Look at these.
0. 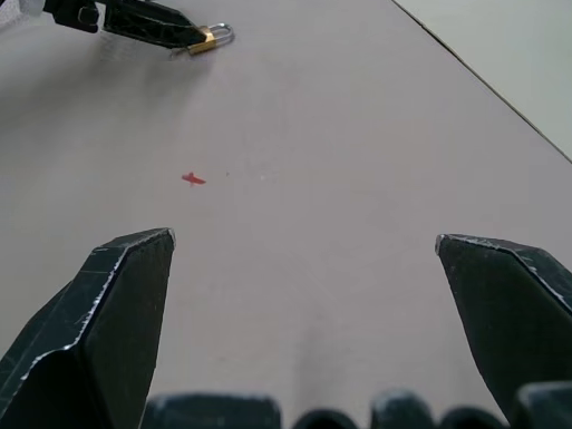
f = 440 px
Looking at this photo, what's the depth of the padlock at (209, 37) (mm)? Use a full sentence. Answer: The z-distance from the camera to the padlock at (209, 37) is 342 mm.
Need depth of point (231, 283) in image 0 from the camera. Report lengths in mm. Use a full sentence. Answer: The camera sees point (231, 283) in image 0 at a depth of 229 mm.
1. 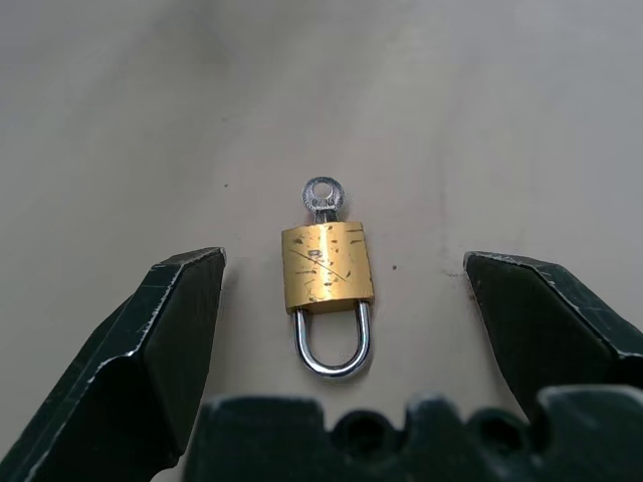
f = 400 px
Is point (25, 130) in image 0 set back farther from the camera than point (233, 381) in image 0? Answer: Yes.
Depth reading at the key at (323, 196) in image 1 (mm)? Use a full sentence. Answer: The key at (323, 196) in image 1 appears at a camera distance of 116 mm.
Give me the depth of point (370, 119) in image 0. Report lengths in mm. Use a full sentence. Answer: The depth of point (370, 119) in image 0 is 298 mm.
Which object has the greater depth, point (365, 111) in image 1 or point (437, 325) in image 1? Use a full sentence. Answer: Between point (365, 111) in image 1 and point (437, 325) in image 1, the greater distance from the camera belongs to point (365, 111) in image 1.
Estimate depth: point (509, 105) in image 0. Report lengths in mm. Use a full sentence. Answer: Measured from the camera, point (509, 105) in image 0 is 307 mm away.
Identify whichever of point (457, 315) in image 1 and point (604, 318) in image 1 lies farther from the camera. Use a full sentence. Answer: Of point (457, 315) in image 1 and point (604, 318) in image 1, the one farther from the camera is point (457, 315) in image 1.
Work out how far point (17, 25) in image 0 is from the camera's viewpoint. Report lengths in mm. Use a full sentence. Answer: Point (17, 25) in image 0 has a depth from the camera of 365 mm.
